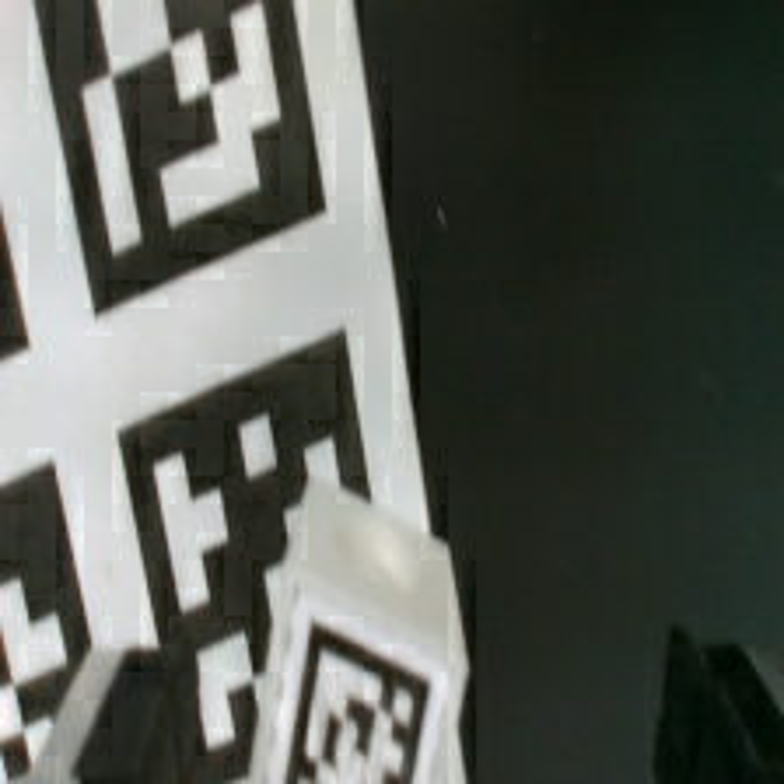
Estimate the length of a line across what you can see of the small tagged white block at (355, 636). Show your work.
Actual span ≈ 3.0 cm
Edge pixels: (275, 631), (464, 643)
Span in pixels = √((464 − 275)² + (643 − 631)²) = 189 px
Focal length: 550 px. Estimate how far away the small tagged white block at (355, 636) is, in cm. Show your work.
Distance = focal length × actual span ÷ span in pixels = 550 × 3.0 ÷ 189 = 8.7 cm
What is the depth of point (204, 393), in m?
0.112
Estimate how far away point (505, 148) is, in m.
0.108
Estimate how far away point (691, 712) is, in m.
0.076
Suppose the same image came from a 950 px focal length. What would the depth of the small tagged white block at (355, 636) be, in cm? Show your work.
Distance = focal length × actual span ÷ span in pixels = 950 × 3.0 ÷ 189 = 15.1 cm
